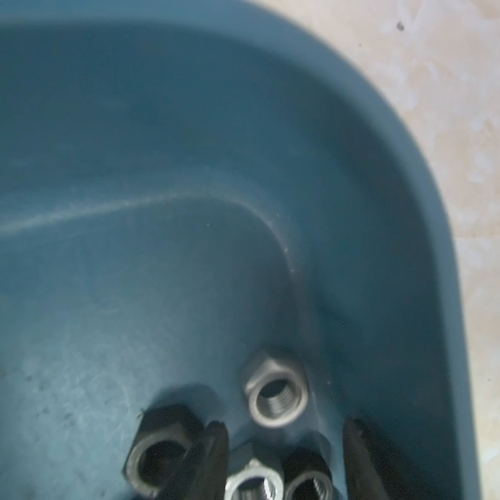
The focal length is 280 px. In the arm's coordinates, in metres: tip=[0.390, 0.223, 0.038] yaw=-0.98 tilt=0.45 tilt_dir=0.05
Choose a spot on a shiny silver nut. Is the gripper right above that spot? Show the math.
Shiny silver nut: at (255, 481)
Spot straight below the gripper: (278, 397)
Offset right in the image ≈ -0.010 m
Offset up in the image ≈ -0.032 m
Image right, in the arm's axes = (cos(yaw), sin(yaw)) = (cos(-0.98), sin(-0.98)) = (0.557, -0.830)
Image up, in the arm's axes = (-sin(yaw), cos(yaw)) = (0.830, 0.557)
Move = offset right * image right + offset up * image up = -0.010 * (0.557, -0.830) + (-0.032) * (0.830, 0.557) = (-0.032, -0.010) m
New position = tip + move = (0.390, 0.223) + (-0.032, -0.010) = (0.358, 0.213) m
Distance to move = sqrt((-0.032)^2 + (-0.010)^2) = 0.034 m
Lined up (within 0.02 m)? 0.034 >= 0.02, so no
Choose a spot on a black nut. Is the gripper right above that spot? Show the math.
Black nut: at (307, 474)
Spot straight below the gripper: (278, 397)
Offset right in the image ≈ 0.013 m
Offset up in the image ≈ -0.031 m
Image right, in the arm's axes = (cos(yaw), sin(yaw)) = (cos(-0.98), sin(-0.98)) = (0.557, -0.830)
Image up, in the arm's axes = (-sin(yaw), cos(yaw)) = (0.830, 0.557)
Move = offset right * image right + offset up * image up = 0.013 * (0.557, -0.830) + (-0.031) * (0.830, 0.557) = (-0.018, -0.028) m
New position = tip + move = (0.390, 0.223) + (-0.018, -0.028) = (0.372, 0.195) m
Distance to move = sqrt((-0.018)^2 + (-0.028)^2) = 0.033 m
Lined up (within 0.02 m)? 0.033 >= 0.02, so no
